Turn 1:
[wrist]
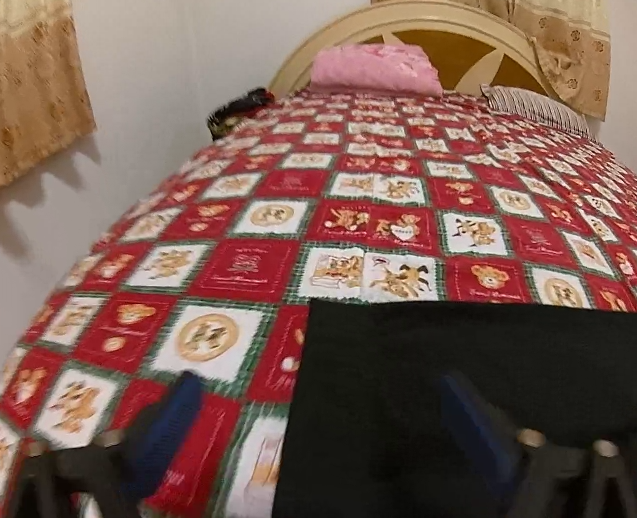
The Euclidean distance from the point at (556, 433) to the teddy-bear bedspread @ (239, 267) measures 0.315m.
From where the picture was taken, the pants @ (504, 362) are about 0.192m away.
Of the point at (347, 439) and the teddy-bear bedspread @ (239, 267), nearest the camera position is the point at (347, 439).
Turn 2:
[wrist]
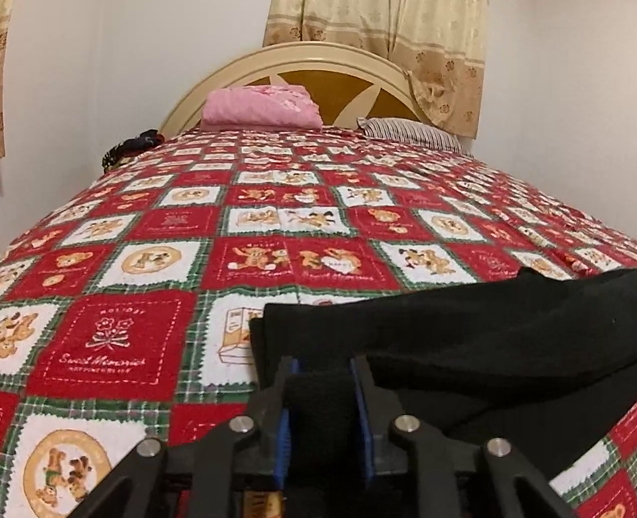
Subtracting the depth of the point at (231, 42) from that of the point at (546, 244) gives -1.044m.
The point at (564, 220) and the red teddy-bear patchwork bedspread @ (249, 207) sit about 0.736m from each other.
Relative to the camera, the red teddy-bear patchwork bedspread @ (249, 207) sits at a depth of 0.363m.
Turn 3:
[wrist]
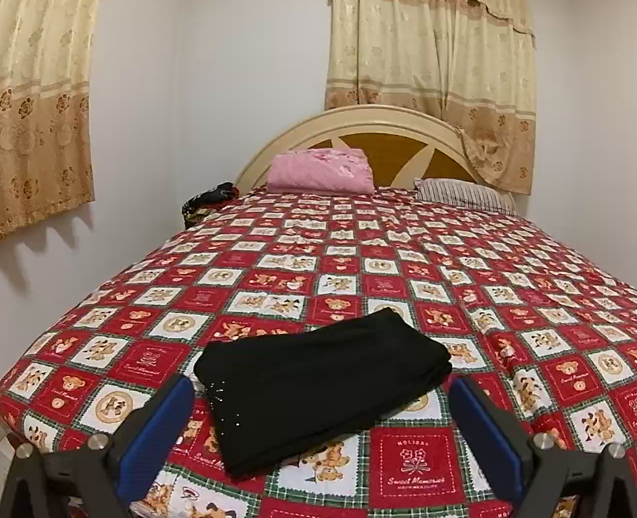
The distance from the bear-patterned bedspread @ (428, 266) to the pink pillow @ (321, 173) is 1.016m.
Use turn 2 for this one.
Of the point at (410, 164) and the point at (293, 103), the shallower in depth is the point at (410, 164).
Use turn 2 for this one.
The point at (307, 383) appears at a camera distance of 0.108m.
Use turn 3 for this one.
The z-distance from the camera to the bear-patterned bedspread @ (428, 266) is 0.701m.
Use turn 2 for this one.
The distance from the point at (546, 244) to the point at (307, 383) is 0.460m.
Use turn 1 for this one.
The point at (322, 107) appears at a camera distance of 0.941m.
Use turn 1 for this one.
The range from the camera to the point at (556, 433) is 0.134m.
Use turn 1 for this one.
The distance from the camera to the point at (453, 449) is 0.148m.
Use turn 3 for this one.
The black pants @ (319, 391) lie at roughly 0.291m from the camera.
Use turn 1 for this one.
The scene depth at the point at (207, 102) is 1.697m.
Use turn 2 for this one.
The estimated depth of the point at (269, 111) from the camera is 1.284m.
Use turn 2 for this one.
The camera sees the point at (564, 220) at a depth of 0.584m.
